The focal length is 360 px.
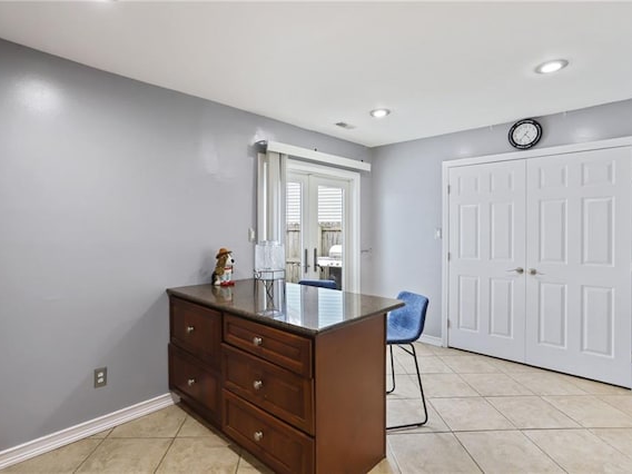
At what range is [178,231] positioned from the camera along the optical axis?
9.05 ft

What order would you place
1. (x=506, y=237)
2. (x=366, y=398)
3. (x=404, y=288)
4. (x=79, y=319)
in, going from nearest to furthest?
(x=366, y=398), (x=79, y=319), (x=506, y=237), (x=404, y=288)

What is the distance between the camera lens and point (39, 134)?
211 cm

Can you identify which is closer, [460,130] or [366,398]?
[366,398]

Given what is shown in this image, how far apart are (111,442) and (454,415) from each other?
2.31 meters

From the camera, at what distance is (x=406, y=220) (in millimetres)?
4397

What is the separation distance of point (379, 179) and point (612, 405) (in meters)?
3.13

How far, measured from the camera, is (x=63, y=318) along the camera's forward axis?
2.21 m

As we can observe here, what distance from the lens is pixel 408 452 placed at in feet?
7.04

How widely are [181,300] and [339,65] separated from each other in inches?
77.3

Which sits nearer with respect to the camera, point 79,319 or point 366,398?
point 366,398

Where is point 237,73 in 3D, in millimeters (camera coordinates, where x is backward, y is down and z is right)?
(-2459, -1133, -546)

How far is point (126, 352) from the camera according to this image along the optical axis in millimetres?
2483

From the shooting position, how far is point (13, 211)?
2.02 m

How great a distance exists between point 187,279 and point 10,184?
50.0 inches

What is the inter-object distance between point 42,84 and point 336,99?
2020 millimetres

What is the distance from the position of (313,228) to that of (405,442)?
2.44 meters

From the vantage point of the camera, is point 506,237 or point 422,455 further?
point 506,237

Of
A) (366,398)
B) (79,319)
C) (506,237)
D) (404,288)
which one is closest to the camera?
(366,398)

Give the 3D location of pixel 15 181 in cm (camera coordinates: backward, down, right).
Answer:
(-202, -32, -174)

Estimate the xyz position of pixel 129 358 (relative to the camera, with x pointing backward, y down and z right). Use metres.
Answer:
(-2.50, 0.87, -1.33)

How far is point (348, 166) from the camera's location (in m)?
4.24

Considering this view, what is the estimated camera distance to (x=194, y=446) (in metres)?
2.17
